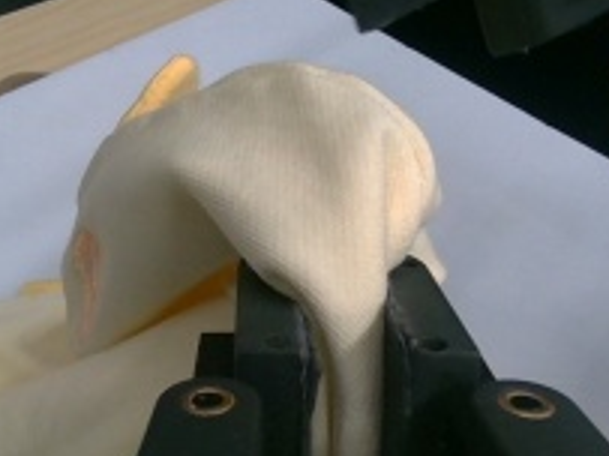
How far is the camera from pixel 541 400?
7.3cm

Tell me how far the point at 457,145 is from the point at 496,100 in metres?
0.082

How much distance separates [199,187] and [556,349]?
30.1cm

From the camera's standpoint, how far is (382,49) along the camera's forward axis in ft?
1.713

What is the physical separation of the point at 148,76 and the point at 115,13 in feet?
0.379

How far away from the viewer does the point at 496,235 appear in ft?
1.308

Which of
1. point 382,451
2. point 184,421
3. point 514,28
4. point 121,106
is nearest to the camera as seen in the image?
point 184,421

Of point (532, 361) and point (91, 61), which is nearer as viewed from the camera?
point (532, 361)

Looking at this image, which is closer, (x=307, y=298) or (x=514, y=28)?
(x=307, y=298)

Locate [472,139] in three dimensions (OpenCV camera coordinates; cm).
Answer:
(11.7, -6.1, 46.5)

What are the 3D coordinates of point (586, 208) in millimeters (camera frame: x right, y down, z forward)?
(186, -12, 441)

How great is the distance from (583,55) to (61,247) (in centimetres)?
44.9

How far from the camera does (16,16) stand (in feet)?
1.547

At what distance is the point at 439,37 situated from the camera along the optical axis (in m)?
0.571

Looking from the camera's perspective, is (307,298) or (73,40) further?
(73,40)

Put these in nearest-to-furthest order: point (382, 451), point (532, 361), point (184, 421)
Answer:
point (184, 421), point (382, 451), point (532, 361)

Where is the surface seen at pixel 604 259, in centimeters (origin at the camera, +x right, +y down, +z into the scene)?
(18.3, 2.0, 40.8)

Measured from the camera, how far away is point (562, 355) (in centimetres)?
34.4

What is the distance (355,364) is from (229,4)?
0.471m

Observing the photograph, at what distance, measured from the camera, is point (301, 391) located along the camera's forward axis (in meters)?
0.079

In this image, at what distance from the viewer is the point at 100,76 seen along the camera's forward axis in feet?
1.342

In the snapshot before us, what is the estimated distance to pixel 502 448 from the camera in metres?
0.064

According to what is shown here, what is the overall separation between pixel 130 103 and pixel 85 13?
0.141 m
